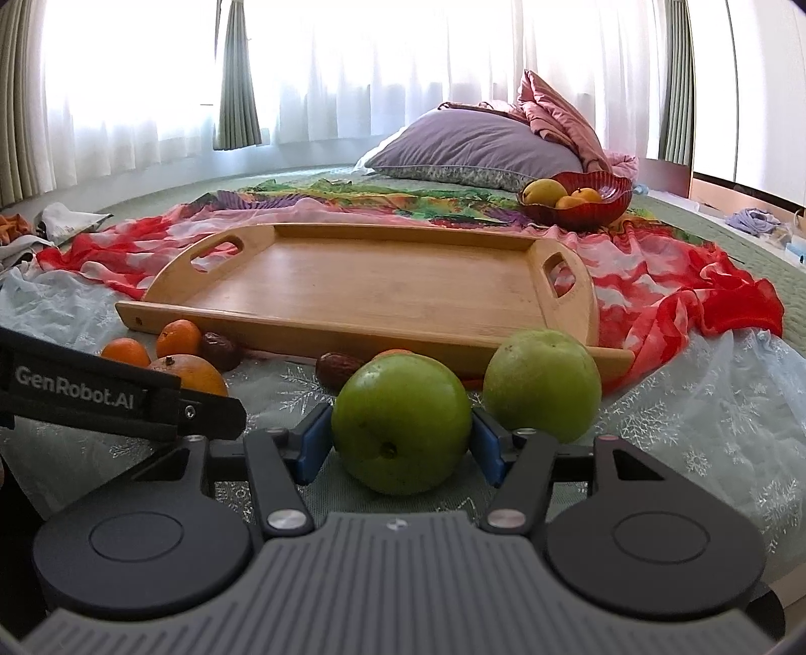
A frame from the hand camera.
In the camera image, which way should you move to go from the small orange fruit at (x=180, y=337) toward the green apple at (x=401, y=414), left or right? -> Right.
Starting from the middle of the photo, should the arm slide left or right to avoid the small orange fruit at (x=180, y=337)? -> Right.
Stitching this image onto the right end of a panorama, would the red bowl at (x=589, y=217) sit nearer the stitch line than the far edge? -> No.
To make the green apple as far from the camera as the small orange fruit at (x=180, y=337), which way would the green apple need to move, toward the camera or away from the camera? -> Away from the camera.
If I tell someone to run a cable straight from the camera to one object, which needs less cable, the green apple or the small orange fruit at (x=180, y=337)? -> The green apple.
